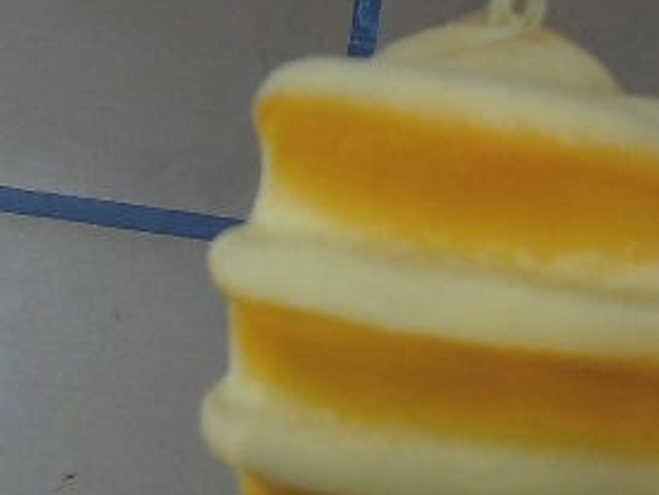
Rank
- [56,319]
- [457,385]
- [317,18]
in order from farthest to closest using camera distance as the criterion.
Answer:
[56,319] → [317,18] → [457,385]

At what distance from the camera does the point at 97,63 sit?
423 millimetres

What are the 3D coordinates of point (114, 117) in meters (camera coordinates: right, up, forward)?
(-0.081, 0.049, 0.427)

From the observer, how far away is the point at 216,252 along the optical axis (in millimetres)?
131

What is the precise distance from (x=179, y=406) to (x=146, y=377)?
0.018 meters

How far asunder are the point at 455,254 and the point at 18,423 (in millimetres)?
369

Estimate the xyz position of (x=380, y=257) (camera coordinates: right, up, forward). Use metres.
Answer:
(0.005, -0.001, 0.119)

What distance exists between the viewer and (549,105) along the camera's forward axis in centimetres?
11.7

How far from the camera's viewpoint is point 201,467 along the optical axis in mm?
454

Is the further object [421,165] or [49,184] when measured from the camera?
[49,184]

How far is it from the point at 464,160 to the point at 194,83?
318 millimetres

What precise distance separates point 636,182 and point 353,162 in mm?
30

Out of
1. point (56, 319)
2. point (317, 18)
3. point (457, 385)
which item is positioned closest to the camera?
point (457, 385)

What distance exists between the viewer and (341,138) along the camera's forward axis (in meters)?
0.121

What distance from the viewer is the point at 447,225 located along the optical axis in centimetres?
11.8

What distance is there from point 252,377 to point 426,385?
0.021m

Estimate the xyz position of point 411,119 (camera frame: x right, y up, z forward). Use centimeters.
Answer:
(0.9, 1.3, 11.8)

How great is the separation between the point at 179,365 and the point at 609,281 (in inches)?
13.42

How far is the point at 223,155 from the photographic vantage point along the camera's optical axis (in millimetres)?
428

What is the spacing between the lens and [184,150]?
429mm

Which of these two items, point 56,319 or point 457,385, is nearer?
point 457,385

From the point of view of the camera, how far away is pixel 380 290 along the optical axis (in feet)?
0.378
